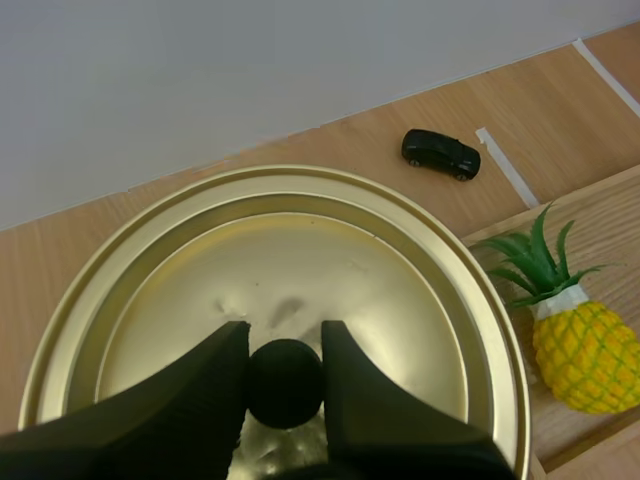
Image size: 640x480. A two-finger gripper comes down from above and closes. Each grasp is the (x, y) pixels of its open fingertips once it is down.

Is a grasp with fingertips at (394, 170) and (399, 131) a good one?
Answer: No

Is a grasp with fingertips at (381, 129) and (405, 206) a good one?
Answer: No

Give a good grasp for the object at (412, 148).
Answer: [[417, 122], [450, 196]]

